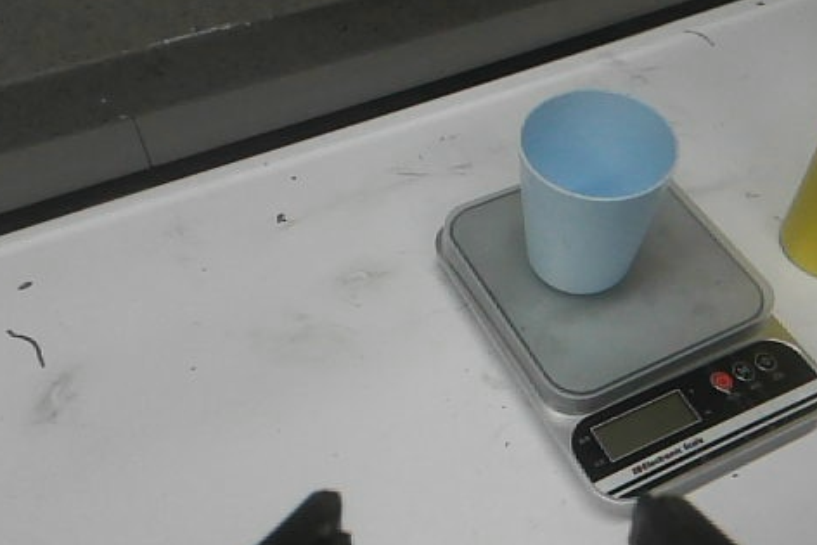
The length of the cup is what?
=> around 99 millimetres
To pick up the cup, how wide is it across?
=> 65 millimetres, roughly.
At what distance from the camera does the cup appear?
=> It's roughly 432 millimetres from the lens.
